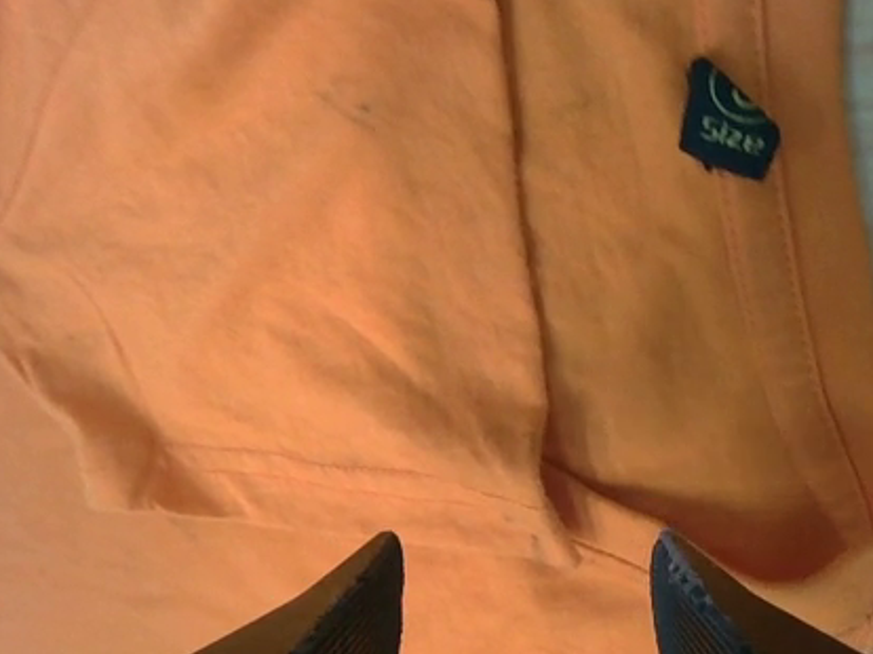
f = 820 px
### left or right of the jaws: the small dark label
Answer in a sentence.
To center on the small dark label, the arm must translate right.

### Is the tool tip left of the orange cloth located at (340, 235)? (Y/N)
N.

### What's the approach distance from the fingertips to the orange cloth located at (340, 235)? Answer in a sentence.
Looking down the gripper's axis, the fingertips are behind the orange cloth located at (340, 235) by 6.7 centimetres.

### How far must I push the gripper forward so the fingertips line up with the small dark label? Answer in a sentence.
The fingertips would draw level with the small dark label after a forward move of 4.0 centimetres.

